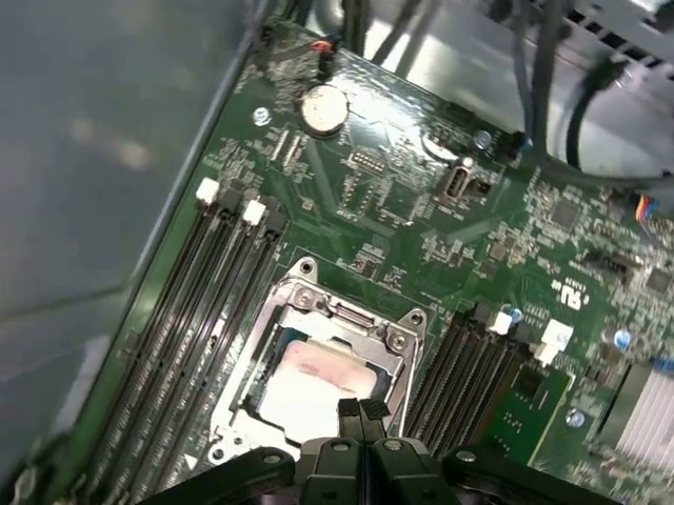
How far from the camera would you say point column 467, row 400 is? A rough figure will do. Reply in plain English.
About 8 inches.
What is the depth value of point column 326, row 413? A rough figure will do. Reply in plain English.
Roughly 7 inches.
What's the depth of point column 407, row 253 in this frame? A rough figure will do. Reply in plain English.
Maybe 8 inches.
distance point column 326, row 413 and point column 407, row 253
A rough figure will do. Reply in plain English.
approx 3 inches
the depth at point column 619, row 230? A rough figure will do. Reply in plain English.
Estimated at 8 inches.
